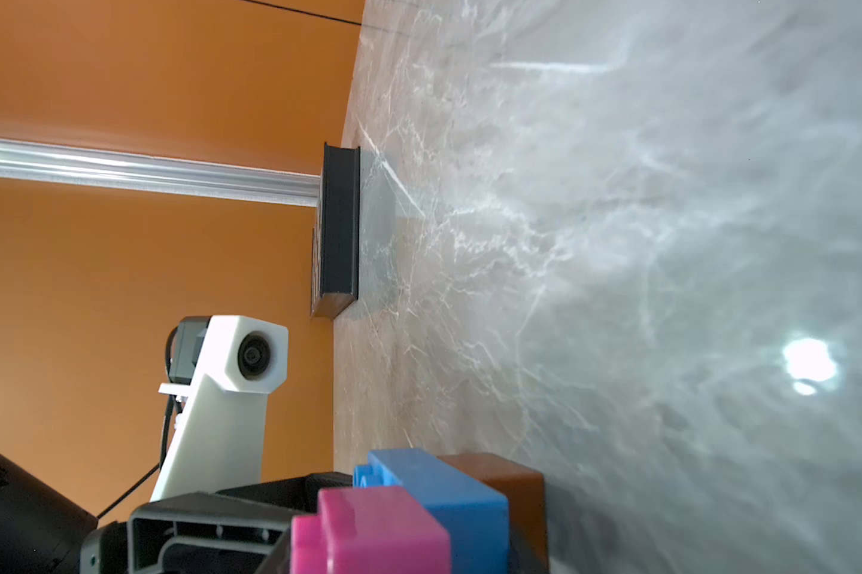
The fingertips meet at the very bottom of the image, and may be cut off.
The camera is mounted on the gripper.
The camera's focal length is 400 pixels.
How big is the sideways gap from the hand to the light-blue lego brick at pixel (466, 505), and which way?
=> 1.2 cm right
